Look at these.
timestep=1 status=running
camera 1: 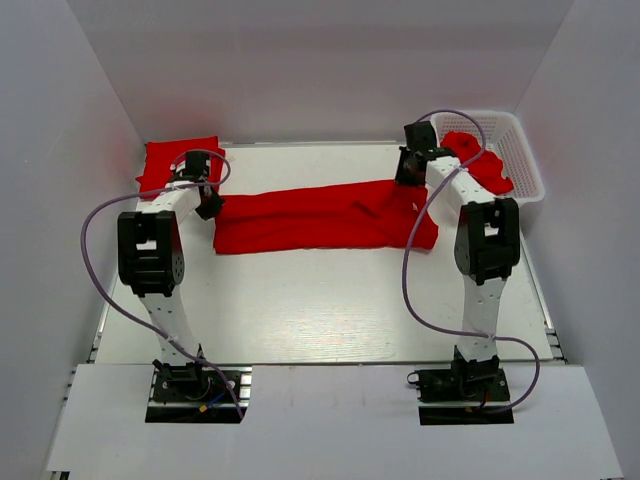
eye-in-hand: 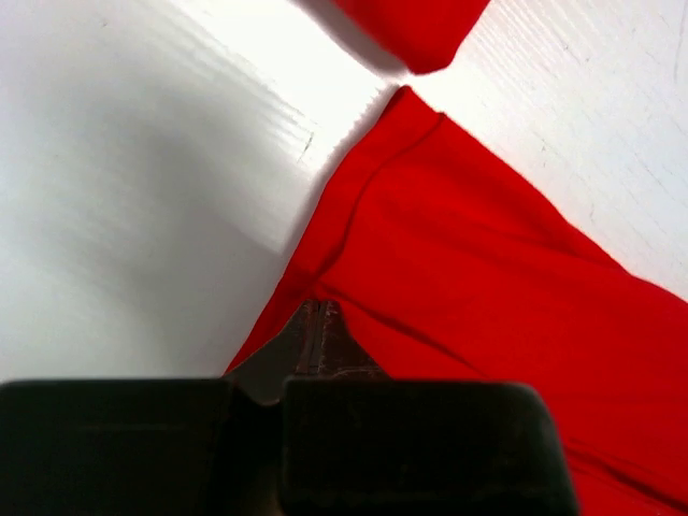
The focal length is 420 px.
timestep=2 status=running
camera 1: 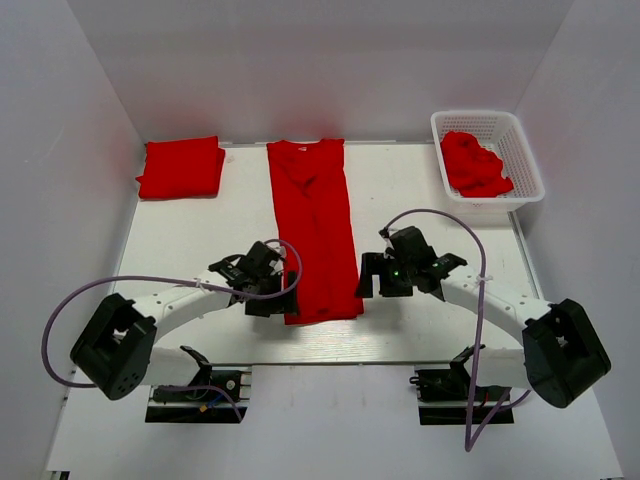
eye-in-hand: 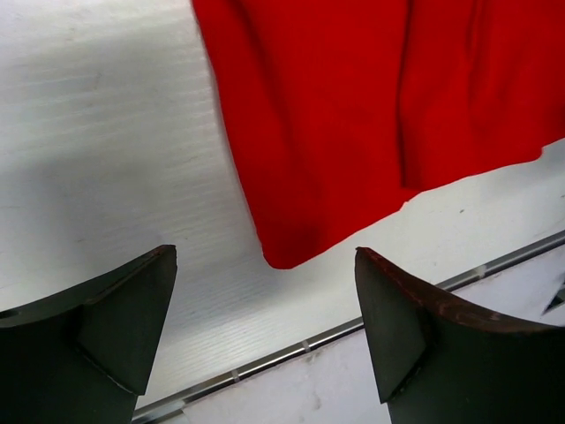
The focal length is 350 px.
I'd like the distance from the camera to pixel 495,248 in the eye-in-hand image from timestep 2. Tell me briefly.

I'd estimate 27.6 cm.

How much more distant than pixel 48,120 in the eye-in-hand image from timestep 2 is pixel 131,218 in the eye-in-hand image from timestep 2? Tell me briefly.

Pixel 131,218 in the eye-in-hand image from timestep 2 is 3.0 cm farther back.

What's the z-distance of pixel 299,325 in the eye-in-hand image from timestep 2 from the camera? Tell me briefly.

It's 23.4 cm away.

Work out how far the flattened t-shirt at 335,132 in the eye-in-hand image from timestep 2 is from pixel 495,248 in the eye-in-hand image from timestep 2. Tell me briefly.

Close to 20.1 cm.

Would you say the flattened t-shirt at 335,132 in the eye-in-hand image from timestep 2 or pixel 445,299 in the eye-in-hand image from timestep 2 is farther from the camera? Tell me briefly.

I think the flattened t-shirt at 335,132 in the eye-in-hand image from timestep 2.

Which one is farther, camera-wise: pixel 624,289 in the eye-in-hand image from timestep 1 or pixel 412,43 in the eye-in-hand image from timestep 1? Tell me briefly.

Pixel 624,289 in the eye-in-hand image from timestep 1, by depth.

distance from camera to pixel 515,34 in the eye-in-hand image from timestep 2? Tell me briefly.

The camera is 16.3 cm from pixel 515,34 in the eye-in-hand image from timestep 2.

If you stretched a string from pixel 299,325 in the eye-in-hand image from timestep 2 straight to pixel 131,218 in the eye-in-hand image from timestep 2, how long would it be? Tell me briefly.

approx 13.6 cm

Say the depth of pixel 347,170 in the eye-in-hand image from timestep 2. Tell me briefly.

Looks like 17.0 cm.

